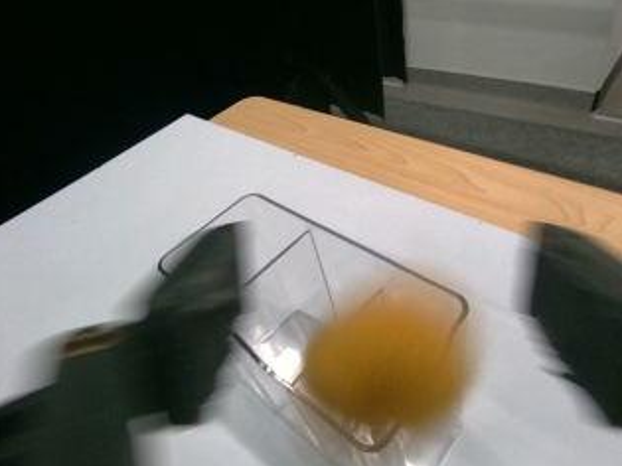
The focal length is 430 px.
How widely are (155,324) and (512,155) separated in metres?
1.55

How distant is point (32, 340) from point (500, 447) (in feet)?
1.06

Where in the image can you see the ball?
[388,360]

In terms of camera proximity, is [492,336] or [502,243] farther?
[502,243]

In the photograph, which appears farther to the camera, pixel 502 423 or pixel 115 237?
pixel 115 237

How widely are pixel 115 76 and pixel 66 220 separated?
0.64 meters

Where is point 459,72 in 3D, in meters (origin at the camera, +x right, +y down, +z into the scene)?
(0.615, -0.667, 1.727)

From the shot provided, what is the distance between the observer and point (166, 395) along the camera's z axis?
6.8 cm

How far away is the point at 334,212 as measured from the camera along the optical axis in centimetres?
35.8

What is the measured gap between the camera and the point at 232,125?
553 millimetres

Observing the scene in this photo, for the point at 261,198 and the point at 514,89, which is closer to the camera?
the point at 261,198

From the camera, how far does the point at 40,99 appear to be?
86.4cm

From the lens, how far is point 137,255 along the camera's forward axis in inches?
14.69

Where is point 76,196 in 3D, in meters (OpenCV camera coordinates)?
(-0.241, -0.038, 0.464)

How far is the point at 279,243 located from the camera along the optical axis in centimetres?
22.7

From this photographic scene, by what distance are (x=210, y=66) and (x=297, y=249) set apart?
105.1cm

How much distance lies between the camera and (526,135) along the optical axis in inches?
57.88

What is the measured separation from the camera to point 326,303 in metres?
0.24

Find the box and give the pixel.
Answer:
[324,330]
